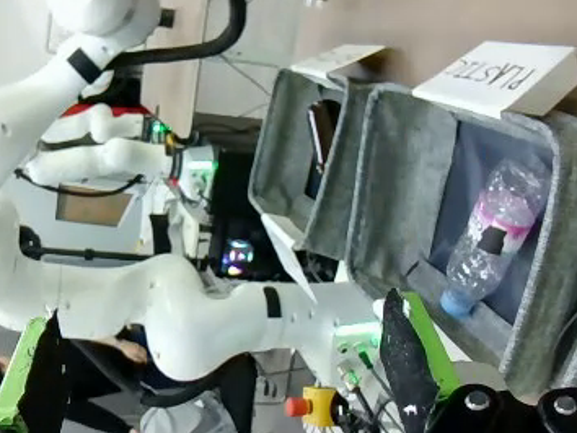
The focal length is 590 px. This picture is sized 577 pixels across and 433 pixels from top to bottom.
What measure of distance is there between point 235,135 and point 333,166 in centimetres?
146.3

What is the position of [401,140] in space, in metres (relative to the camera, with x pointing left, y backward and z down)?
(-0.125, -0.640, -0.081)

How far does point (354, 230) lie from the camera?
2.150 feet

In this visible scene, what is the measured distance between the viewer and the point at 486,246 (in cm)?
50.2

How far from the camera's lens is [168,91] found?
213.5 centimetres

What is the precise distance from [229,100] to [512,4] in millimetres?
1883

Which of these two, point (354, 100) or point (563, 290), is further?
point (354, 100)

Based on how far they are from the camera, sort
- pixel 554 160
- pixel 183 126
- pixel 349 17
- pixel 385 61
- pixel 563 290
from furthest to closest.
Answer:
pixel 183 126 → pixel 349 17 → pixel 385 61 → pixel 563 290 → pixel 554 160

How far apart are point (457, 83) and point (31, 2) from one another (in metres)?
5.805

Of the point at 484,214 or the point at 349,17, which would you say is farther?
the point at 349,17

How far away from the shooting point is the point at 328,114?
860 millimetres

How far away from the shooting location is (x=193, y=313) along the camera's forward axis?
88.2 cm

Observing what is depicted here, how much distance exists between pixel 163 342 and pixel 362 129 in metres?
0.467

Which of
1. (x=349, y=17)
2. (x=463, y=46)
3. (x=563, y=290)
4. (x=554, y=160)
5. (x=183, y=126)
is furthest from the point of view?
(x=183, y=126)

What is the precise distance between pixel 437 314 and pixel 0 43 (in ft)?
18.967

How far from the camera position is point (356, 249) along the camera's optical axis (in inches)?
26.11

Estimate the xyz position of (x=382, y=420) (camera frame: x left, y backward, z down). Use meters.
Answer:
(-0.163, -0.949, 0.340)

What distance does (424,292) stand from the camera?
0.643 m

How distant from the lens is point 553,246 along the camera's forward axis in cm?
38.6

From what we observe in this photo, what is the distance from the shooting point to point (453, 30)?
636 millimetres

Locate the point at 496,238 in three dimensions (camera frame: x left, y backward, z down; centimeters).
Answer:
(-17.9, -49.1, 2.0)

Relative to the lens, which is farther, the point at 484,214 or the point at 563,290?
the point at 484,214

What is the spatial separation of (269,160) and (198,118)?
1.228m
